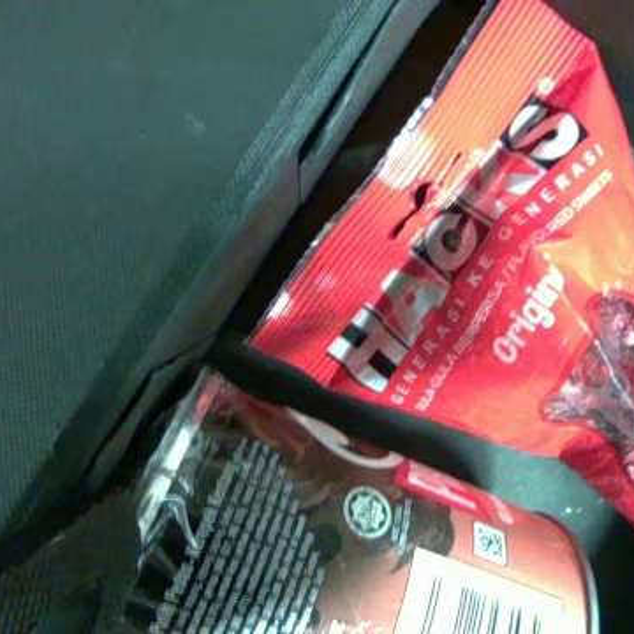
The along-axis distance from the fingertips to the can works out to 0.3 inches.
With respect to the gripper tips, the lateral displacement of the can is 0.6 inches to the left.
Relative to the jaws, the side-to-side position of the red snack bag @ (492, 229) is 1.0 inches to the right.
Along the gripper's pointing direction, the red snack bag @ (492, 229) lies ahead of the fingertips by 2.5 inches.
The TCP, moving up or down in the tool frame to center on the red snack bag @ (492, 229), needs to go 1.2 inches up.
